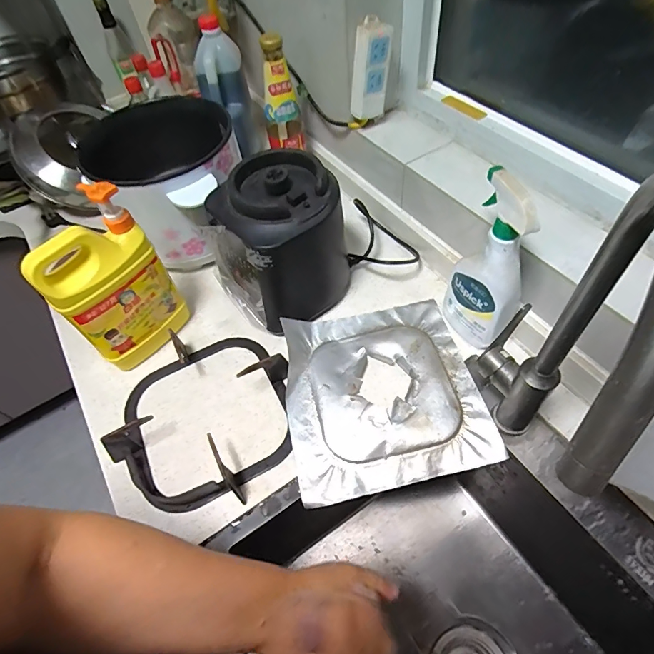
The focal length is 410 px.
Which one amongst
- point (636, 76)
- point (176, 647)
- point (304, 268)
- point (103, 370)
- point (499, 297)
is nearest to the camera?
point (176, 647)

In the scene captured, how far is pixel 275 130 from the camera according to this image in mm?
841

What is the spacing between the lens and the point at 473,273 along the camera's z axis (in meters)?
0.536

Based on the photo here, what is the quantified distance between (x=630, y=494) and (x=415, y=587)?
334mm

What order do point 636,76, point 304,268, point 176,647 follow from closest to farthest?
1. point 176,647
2. point 304,268
3. point 636,76

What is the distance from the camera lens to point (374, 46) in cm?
62.5

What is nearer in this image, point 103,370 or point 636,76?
point 103,370

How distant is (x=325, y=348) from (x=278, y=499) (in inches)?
8.73

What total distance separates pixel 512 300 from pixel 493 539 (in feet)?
1.299

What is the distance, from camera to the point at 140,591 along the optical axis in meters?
0.301

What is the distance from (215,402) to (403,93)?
616 millimetres

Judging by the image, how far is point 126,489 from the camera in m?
0.541

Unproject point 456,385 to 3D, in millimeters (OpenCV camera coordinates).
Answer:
(182, 83, 584)

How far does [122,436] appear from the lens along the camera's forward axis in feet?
1.733

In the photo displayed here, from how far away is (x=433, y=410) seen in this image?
1.842 ft

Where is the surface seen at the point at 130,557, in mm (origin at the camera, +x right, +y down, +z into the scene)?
(-146, 171, 308)

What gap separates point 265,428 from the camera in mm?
570

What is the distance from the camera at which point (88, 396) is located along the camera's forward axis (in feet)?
2.075

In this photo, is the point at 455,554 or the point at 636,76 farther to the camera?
the point at 636,76

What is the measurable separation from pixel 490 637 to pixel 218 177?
0.791 meters

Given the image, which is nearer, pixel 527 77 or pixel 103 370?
pixel 103 370

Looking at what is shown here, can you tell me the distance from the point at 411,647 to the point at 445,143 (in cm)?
77.7

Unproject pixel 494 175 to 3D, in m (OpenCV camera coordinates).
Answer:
(0.188, -0.170, 0.466)
